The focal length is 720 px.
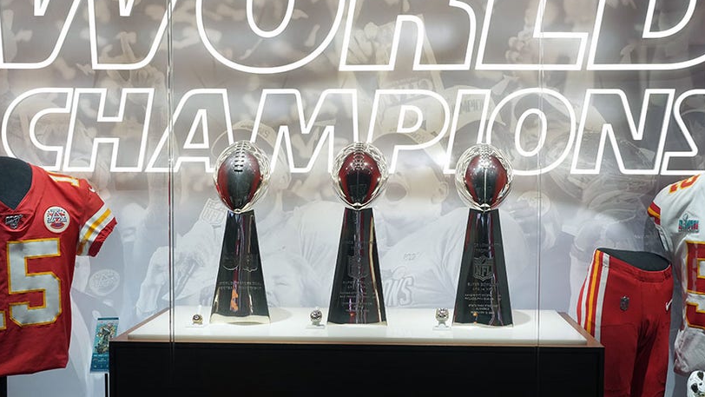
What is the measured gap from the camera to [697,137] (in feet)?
6.43

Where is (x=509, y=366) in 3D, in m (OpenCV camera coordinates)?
(0.36, 0.39, 1.66)

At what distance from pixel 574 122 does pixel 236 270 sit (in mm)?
1011

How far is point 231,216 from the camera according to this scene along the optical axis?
184 cm

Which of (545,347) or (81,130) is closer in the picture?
(545,347)

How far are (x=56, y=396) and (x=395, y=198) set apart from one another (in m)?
1.11

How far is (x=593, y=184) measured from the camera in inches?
79.1

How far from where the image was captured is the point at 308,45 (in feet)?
6.61

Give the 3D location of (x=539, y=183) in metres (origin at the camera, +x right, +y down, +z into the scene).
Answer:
(0.53, -0.04, 2.03)

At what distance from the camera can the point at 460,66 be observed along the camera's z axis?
80.2 inches

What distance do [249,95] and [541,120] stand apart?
2.69ft

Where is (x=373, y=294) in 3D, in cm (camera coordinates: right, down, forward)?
(5, 24, 182)

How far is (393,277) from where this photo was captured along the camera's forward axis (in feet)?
6.85

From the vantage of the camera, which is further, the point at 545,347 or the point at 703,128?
the point at 703,128

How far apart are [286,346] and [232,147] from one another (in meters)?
0.52

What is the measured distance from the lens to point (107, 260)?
6.87 ft

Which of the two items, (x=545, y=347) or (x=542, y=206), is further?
(x=542, y=206)

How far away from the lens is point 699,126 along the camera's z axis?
1957mm

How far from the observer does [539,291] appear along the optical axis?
191 centimetres

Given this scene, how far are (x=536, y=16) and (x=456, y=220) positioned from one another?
60cm

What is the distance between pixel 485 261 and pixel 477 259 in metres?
0.02
